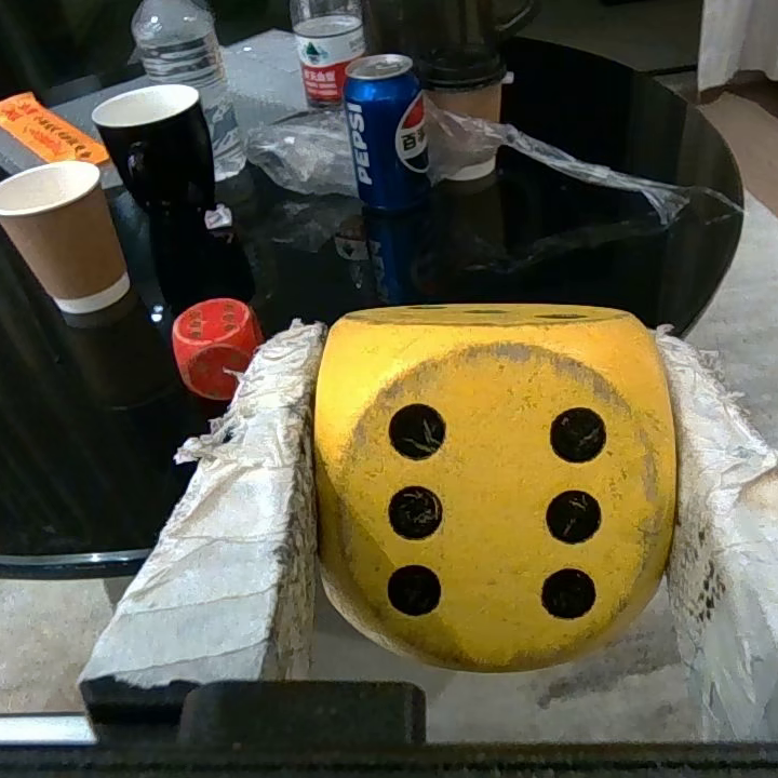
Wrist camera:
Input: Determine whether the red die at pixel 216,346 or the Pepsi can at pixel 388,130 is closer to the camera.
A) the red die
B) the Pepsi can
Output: A)
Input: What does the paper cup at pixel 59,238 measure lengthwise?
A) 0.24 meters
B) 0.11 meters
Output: B)
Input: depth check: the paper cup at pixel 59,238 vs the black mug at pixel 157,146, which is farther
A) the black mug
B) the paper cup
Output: A)
